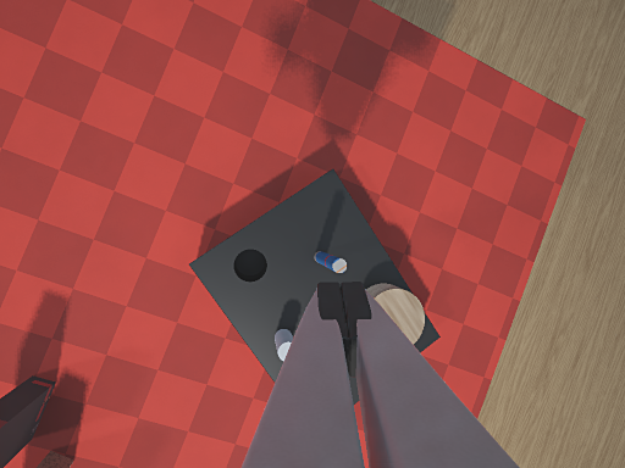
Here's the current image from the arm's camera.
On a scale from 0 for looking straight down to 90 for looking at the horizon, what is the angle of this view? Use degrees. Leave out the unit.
11
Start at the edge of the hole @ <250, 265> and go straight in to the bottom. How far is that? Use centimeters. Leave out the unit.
2.8
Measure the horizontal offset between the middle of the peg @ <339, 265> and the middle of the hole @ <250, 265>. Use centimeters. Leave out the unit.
4.6
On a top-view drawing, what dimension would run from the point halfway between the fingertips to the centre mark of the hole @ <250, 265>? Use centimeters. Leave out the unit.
3.5
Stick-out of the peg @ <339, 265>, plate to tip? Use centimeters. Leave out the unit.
5.1
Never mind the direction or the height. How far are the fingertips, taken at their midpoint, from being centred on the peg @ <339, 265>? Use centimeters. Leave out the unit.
1.4
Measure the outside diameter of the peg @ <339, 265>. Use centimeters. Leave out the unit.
0.8
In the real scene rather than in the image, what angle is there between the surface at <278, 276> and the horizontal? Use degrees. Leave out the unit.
0
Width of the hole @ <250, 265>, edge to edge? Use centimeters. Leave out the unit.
2.1
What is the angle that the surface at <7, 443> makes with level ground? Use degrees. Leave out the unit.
90
